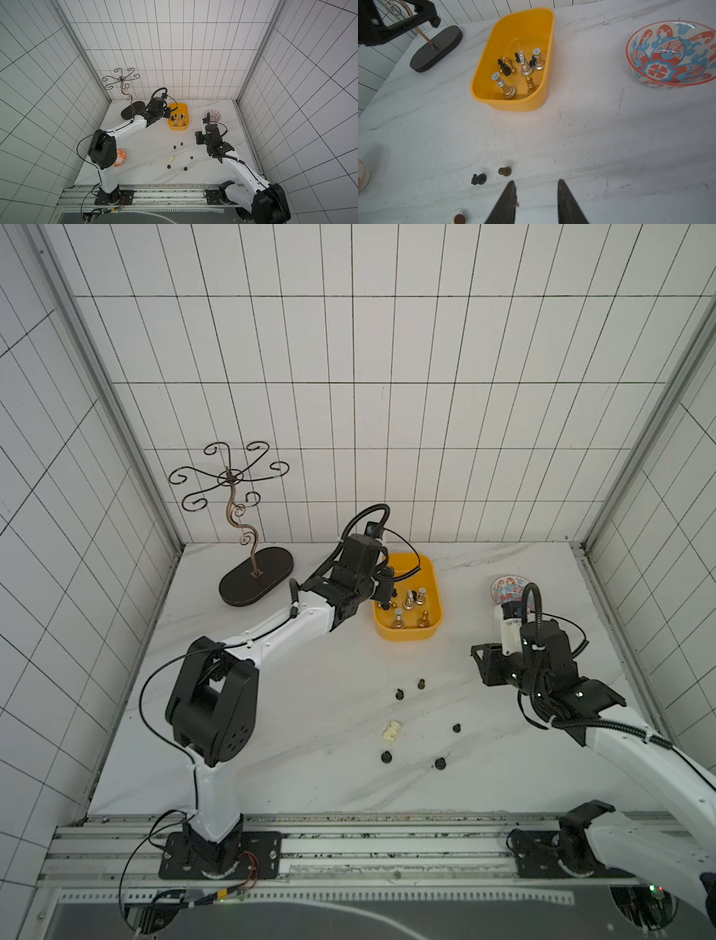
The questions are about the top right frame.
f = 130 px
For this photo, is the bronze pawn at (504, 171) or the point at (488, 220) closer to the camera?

the point at (488, 220)

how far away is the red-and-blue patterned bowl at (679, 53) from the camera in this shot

23.6 centimetres

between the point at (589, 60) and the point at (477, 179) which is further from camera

the point at (589, 60)

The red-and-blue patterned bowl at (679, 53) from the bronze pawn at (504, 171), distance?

36.0 centimetres

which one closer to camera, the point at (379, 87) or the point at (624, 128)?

the point at (624, 128)

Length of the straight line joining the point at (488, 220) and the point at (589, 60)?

32.6 centimetres

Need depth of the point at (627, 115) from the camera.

24.0 centimetres

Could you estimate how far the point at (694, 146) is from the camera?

19.9 centimetres

